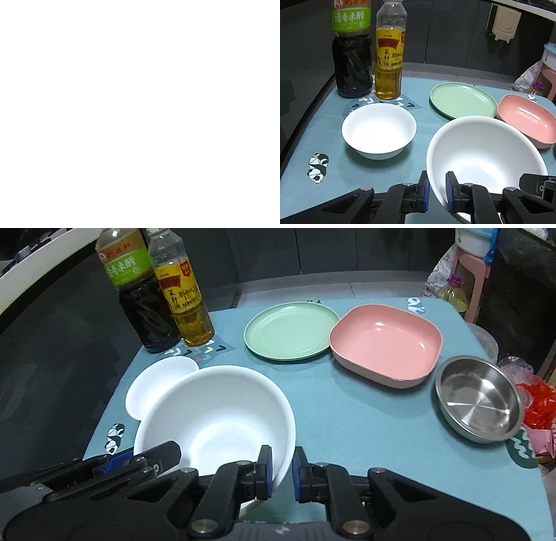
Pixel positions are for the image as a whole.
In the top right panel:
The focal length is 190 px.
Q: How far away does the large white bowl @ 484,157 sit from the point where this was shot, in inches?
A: 8 in
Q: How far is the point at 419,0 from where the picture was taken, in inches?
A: 52 in
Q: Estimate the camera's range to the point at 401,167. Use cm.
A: 27 cm
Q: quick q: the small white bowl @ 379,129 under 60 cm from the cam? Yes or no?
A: Yes
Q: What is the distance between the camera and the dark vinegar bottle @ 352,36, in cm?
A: 33 cm
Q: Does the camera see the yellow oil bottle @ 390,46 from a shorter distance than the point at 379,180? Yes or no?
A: No
